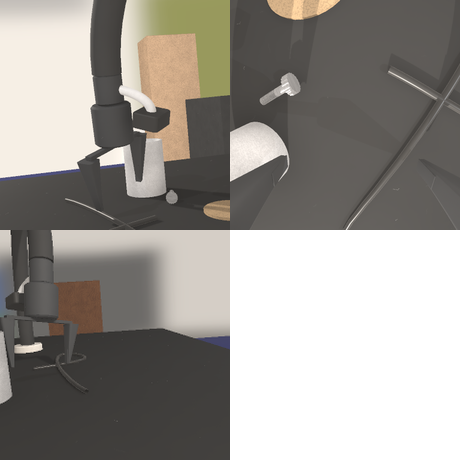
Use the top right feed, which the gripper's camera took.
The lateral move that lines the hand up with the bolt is 5.3 centimeters to the left.
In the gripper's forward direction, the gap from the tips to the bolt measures 1.0 centimeters.
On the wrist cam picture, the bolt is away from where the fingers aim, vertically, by 6.2 centimeters up.
